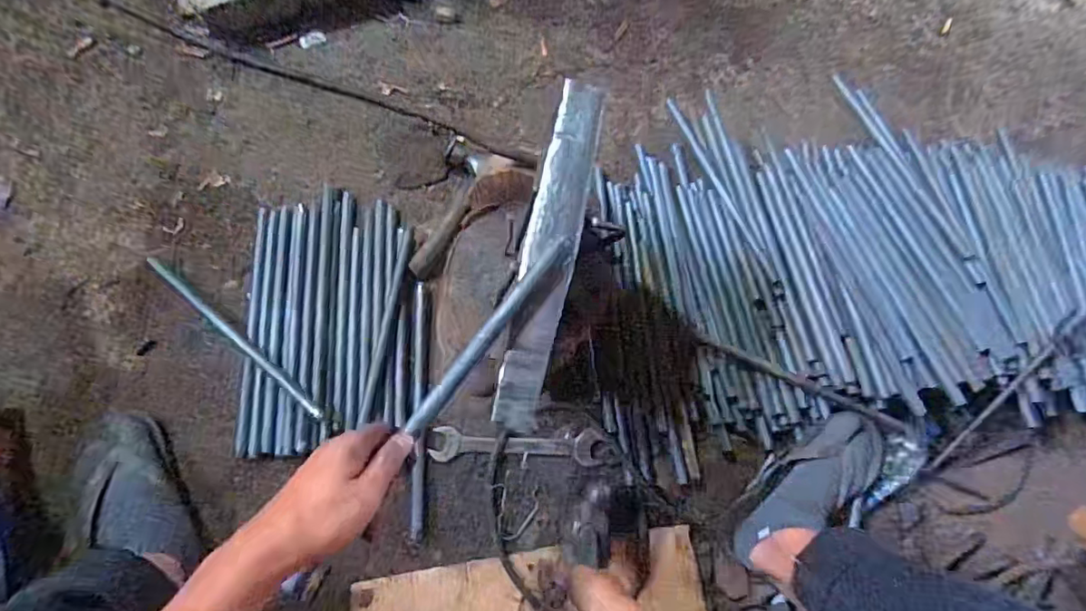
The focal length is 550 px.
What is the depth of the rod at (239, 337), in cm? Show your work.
Edge pixels: (148, 256), (326, 419)
Actual size ~ 31.1 cm
Apparent size = sqrt((326 - 148)**2 + (419 - 256)**2) = 241 px
Distance = focal length * actual size / apparent size = 550 * 31.1 / 241 = 71.0 cm
